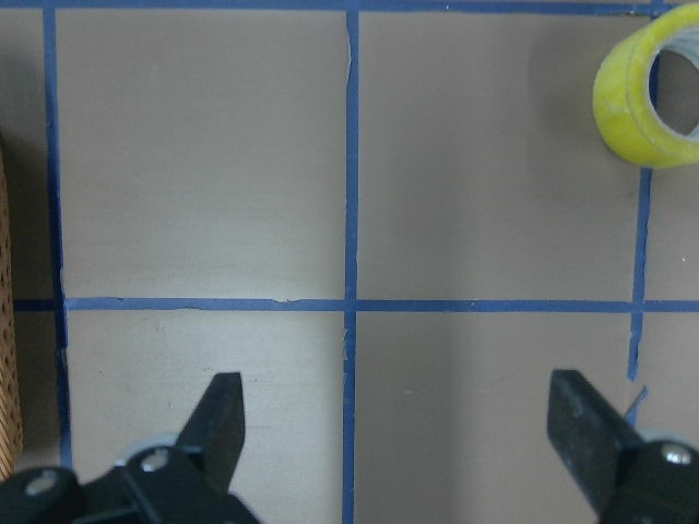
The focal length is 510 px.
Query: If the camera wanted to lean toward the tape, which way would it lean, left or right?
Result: right
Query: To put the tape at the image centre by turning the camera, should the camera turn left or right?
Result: right
